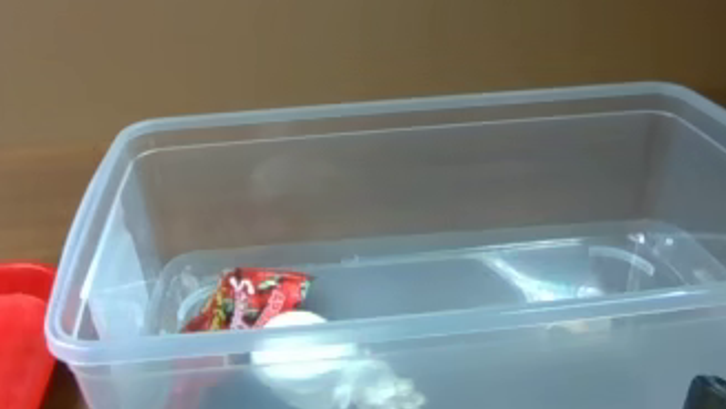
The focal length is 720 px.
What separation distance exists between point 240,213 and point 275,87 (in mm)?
226

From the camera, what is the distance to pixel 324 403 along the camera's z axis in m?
0.254

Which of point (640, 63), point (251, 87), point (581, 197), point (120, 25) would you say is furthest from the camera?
point (640, 63)

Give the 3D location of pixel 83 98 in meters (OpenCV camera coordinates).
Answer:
(-0.233, -0.088, 0.583)

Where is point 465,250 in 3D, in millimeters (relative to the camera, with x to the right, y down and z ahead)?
(61, 27, 435)

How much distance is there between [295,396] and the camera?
0.251 meters

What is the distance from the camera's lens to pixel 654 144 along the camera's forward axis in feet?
1.355

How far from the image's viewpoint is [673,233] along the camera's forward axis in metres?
0.423

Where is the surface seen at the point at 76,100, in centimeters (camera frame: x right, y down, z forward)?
(-23.9, -8.6, 58.3)

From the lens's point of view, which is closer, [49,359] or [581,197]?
[49,359]

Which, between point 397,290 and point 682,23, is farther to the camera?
point 682,23

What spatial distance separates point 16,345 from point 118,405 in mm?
160

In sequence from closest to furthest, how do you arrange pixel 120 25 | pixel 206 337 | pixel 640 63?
pixel 206 337
pixel 120 25
pixel 640 63

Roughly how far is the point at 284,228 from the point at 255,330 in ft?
0.607

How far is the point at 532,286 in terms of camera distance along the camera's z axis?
413 millimetres

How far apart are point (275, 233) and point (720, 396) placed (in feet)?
1.117

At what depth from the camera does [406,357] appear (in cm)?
24.3

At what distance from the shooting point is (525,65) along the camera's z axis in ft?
2.063

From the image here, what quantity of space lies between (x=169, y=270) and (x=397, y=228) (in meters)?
0.133

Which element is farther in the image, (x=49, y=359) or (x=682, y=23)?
(x=682, y=23)

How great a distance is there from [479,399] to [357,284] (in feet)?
0.528

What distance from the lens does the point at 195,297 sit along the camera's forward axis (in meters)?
0.402

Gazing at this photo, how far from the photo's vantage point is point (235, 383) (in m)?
0.244
